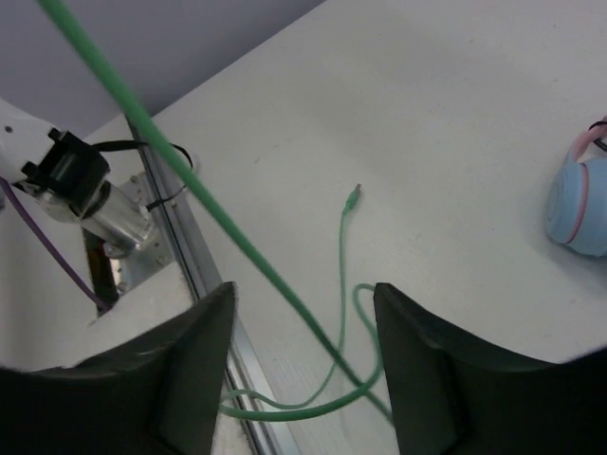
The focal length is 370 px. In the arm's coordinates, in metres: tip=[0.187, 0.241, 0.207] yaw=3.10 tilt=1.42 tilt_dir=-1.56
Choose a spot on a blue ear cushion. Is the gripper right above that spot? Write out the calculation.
Blue ear cushion: pixel (591, 239)
Spot straight below the gripper: (387, 386)
Offset right in the picture ~ 0.174 m
Offset up in the picture ~ 0.084 m
Picture right, in the arm's axes = (cos(yaw), sin(yaw)) = (cos(3.10), sin(3.10)) = (-0.999, 0.042)
Picture up, in the arm's axes = (-sin(yaw), cos(yaw)) = (-0.042, -0.999)
Move = offset right * picture right + offset up * picture up = 0.174 * (-0.999, 0.042) + 0.084 * (-0.042, -0.999) = (-0.177, -0.077) m
Goal = tip + move = (0.187, 0.241) + (-0.177, -0.077) = (0.010, 0.164) m
Length of the move = sqrt((-0.177)**2 + (-0.077)**2) = 0.193 m
Lined up (within 0.02 m)? 0.193 >= 0.02, so no
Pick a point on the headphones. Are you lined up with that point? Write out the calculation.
Headphones: pixel (576, 215)
Spot straight below the gripper: (387, 386)
Offset right in the picture ~ 0.168 m
Offset up in the picture ~ 0.102 m
Picture right, in the arm's axes = (cos(yaw), sin(yaw)) = (cos(3.10), sin(3.10)) = (-0.999, 0.042)
Picture up, in the arm's axes = (-sin(yaw), cos(yaw)) = (-0.042, -0.999)
Move = offset right * picture right + offset up * picture up = 0.168 * (-0.999, 0.042) + 0.102 * (-0.042, -0.999) = (-0.172, -0.095) m
Goal = tip + move = (0.187, 0.241) + (-0.172, -0.095) = (0.015, 0.146) m
Length of the move = sqrt((-0.172)**2 + (-0.095)**2) = 0.196 m
Lined up (within 0.02 m)? 0.196 >= 0.02, so no
